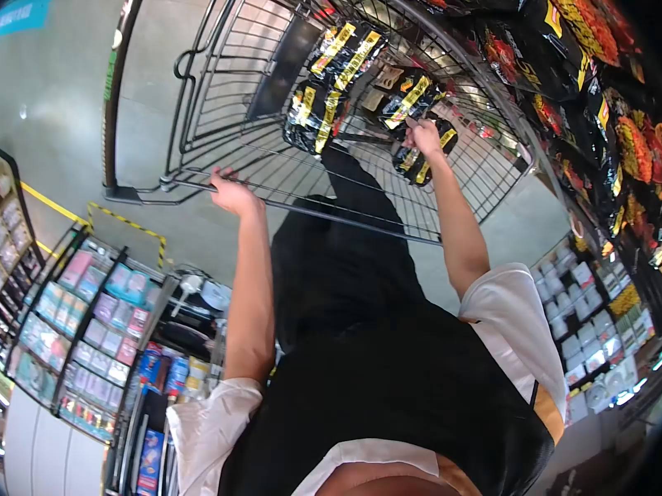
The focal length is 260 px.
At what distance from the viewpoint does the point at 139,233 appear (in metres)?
1.533

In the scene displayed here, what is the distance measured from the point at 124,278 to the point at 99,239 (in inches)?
18.38

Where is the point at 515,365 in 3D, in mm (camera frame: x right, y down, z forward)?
(169, 103, 166)

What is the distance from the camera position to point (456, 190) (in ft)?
1.392

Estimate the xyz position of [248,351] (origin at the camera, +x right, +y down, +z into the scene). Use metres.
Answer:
(-0.114, 0.146, 0.325)

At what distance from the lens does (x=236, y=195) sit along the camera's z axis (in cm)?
41.5

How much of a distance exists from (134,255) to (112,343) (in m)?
0.816

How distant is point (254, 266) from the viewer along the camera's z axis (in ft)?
1.272

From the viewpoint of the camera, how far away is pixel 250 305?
362mm

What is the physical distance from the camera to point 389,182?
1.289m

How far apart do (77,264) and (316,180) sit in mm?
2039

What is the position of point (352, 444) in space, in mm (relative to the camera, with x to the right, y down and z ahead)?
(21, 155, 157)

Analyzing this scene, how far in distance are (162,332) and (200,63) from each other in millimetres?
2378

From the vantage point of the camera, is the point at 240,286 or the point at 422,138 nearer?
the point at 240,286

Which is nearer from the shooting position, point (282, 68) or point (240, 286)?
point (240, 286)

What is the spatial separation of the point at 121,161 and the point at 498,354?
2.224 meters

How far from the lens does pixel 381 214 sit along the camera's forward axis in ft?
2.034

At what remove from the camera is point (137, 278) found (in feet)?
5.326

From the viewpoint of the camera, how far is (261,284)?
1.253ft

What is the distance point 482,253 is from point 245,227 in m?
0.398
